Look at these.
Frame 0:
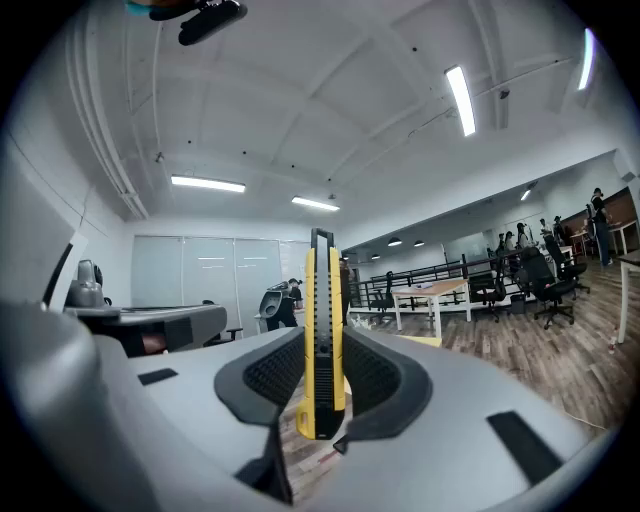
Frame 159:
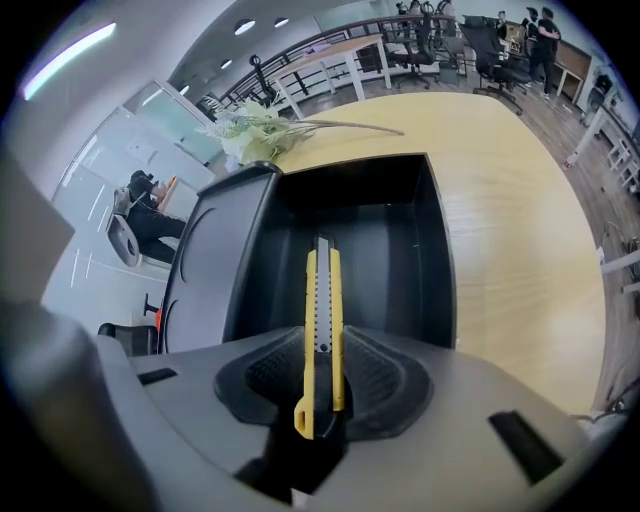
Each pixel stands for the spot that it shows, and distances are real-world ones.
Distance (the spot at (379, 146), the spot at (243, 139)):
0.2 m
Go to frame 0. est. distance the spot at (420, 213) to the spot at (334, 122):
2.5 m
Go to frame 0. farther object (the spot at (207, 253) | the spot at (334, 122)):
the spot at (207, 253)
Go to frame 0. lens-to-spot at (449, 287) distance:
1.8 m
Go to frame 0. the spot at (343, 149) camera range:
2.7 m
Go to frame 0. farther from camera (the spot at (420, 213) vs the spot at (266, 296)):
the spot at (420, 213)
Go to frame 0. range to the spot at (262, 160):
2.6 m
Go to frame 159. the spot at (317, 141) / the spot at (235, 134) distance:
0.1 m
